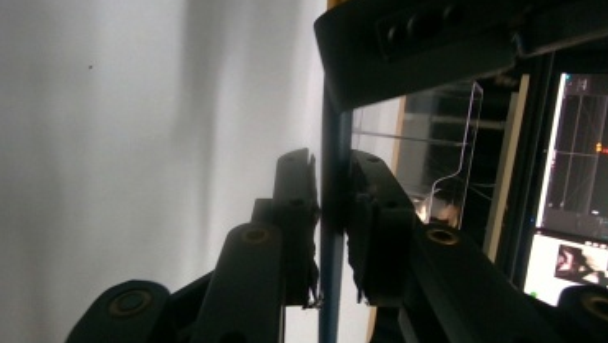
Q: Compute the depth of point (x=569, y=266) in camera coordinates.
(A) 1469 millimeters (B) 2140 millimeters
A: (A) 1469 millimeters
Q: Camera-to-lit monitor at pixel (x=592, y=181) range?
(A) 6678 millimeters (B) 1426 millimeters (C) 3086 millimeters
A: (B) 1426 millimeters
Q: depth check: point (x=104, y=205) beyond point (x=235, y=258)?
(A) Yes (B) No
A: (A) Yes
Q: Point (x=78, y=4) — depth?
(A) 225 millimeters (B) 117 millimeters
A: (B) 117 millimeters
